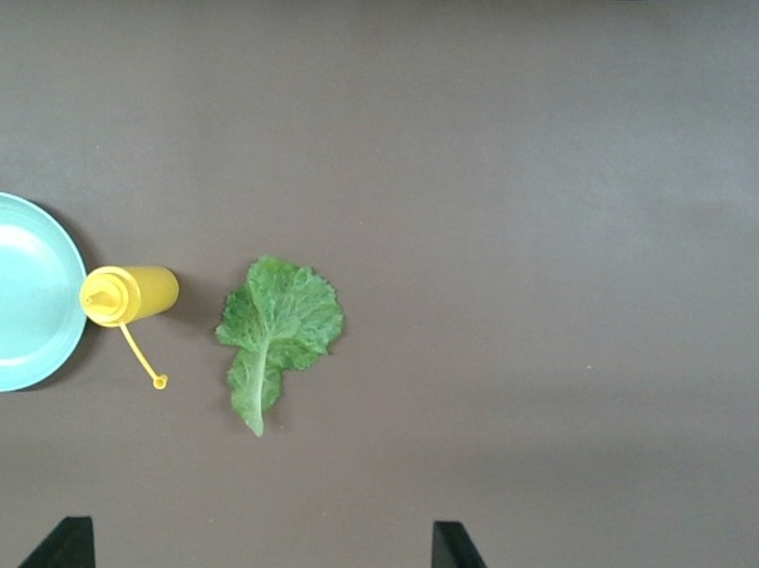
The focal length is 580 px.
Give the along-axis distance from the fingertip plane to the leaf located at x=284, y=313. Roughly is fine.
16 inches
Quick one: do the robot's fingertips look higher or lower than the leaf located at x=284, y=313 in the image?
lower
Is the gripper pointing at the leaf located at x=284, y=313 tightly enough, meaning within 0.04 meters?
yes
